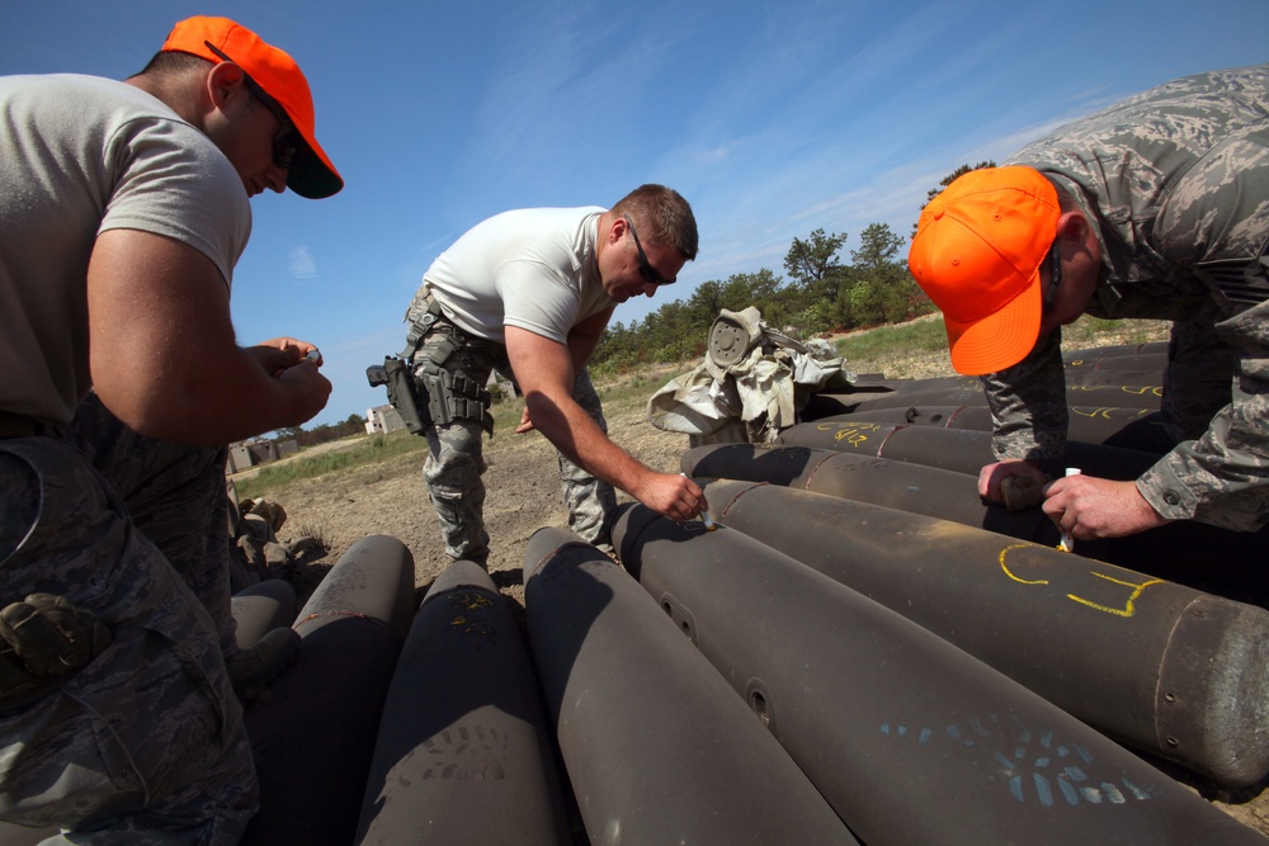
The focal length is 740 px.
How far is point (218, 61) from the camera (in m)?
1.431
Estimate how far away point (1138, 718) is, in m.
1.315
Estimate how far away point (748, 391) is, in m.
3.568
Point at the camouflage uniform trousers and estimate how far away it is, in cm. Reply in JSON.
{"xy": [468, 459], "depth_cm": 267.6}
